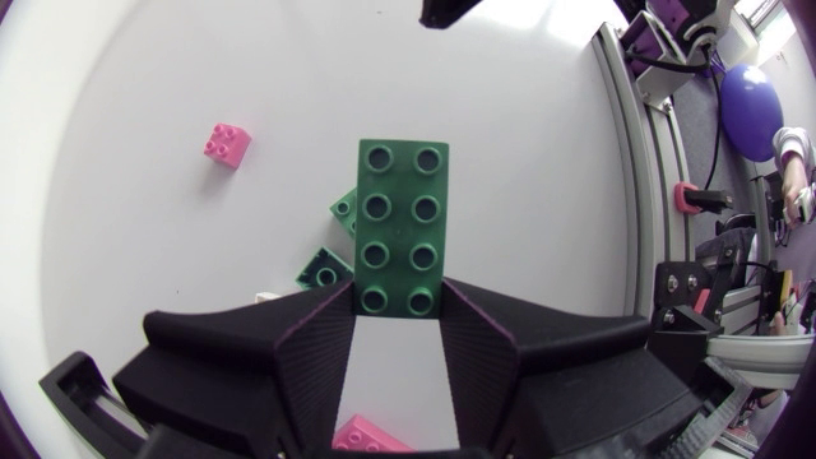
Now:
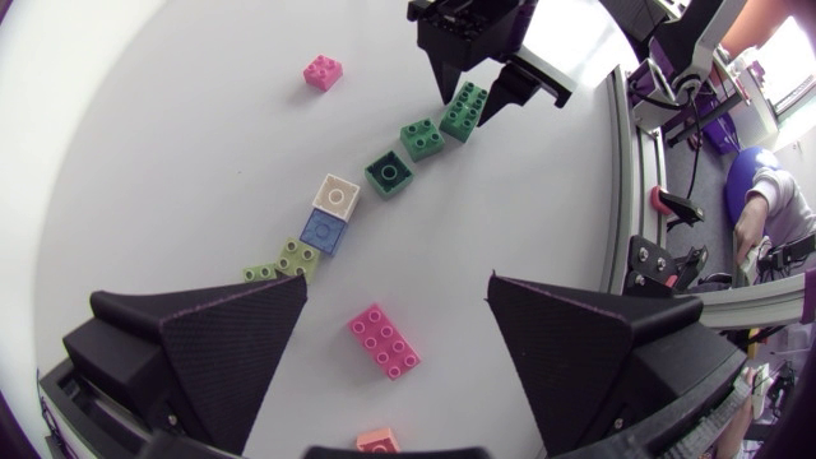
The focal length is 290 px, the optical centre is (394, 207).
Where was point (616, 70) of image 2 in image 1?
[602, 30]
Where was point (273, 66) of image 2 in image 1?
[179, 147]
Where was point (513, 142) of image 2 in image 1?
[489, 174]
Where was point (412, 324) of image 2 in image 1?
[401, 427]
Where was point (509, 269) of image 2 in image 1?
hidden
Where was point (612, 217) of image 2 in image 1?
[630, 234]
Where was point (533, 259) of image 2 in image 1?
hidden
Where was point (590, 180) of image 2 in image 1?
[598, 193]
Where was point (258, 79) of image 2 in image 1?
[168, 168]
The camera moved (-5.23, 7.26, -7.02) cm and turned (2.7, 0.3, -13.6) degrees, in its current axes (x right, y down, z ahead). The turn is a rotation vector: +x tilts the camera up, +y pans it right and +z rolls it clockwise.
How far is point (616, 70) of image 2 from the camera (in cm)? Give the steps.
In image 1: (602, 30)
Lens distortion: too large to triangulate
Depth ≈ 30.5 cm
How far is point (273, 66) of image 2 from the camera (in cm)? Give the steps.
In image 1: (179, 147)
Lens distortion: too large to triangulate
Depth ≈ 30.5 cm
